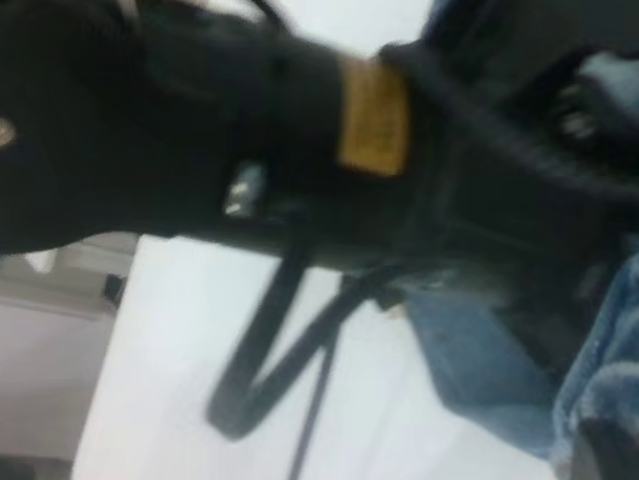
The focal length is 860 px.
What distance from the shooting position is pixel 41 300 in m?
3.22

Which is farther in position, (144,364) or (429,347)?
(144,364)

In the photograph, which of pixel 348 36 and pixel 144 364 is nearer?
pixel 348 36

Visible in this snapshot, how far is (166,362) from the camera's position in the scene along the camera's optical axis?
71.4cm

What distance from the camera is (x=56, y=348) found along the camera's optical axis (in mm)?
3230

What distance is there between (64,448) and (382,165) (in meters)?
3.39

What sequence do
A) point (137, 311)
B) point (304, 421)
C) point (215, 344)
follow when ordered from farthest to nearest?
point (137, 311), point (215, 344), point (304, 421)

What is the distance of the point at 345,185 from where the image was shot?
0.692 ft

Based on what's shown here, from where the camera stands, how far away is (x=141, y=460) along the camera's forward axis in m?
0.72

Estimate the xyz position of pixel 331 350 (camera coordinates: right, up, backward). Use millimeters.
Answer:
(7, -64, -499)

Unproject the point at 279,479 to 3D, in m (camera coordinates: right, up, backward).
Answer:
(-0.024, -0.145, -0.522)

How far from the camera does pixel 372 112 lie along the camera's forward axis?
210 millimetres

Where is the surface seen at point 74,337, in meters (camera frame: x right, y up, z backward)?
(-0.910, -0.363, -3.255)

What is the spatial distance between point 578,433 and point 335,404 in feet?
1.20

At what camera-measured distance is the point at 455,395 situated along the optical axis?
1.219 ft

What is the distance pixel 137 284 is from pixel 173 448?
20.0 centimetres

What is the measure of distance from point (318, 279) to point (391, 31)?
15.5 cm

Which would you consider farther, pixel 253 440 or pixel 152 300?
pixel 152 300

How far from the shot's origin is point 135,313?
2.637 ft

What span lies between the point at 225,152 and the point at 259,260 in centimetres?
40.3

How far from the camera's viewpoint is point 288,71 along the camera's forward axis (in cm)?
20.8

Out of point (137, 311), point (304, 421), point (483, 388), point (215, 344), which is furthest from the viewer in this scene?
point (137, 311)
